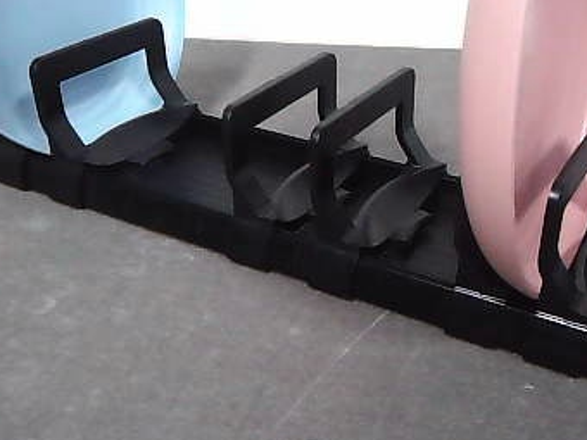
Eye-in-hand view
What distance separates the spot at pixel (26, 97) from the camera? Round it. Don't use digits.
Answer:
forty-five centimetres
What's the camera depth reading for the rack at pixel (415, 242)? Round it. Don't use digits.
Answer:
forty centimetres
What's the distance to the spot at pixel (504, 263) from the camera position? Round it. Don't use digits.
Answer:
twenty-nine centimetres
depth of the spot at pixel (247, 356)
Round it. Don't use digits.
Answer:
thirty-three centimetres
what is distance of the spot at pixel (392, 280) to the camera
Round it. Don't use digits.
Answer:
thirty-five centimetres
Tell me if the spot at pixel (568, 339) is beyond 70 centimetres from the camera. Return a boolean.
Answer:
false
